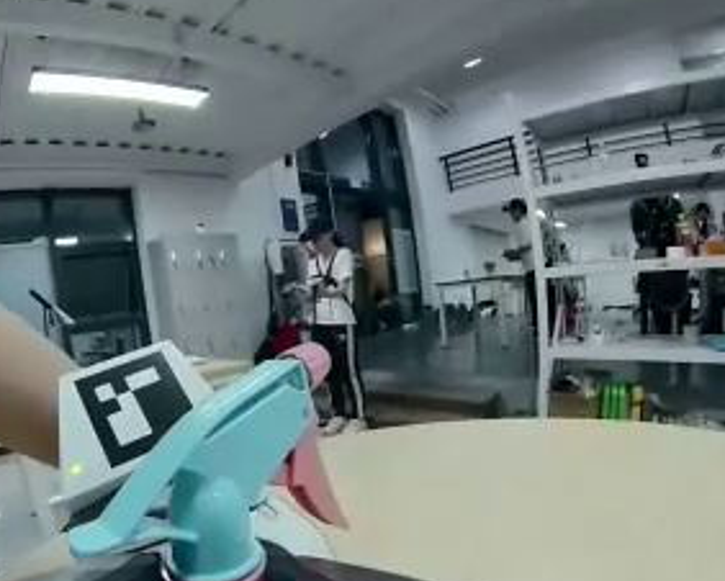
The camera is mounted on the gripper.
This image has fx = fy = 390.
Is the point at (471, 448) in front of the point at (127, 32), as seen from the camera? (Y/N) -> Y
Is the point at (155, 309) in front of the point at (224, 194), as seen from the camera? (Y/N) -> Y
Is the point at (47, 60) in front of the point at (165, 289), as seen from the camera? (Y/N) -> Y
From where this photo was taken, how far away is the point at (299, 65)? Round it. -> 3.0 m
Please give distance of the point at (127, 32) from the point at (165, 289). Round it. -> 2.3 m
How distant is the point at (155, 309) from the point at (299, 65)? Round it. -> 2.6 m
